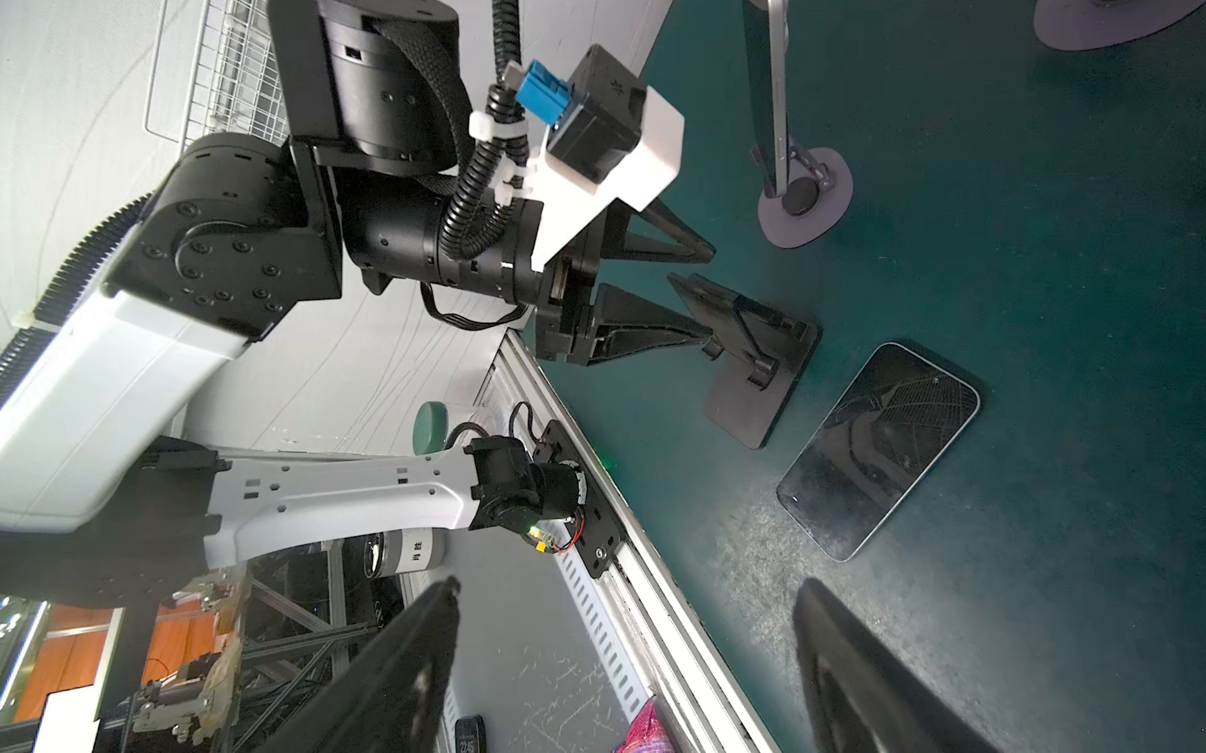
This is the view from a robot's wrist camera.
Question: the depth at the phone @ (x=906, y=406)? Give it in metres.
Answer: 0.293 metres

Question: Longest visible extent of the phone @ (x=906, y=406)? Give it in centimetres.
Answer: 14.5 centimetres

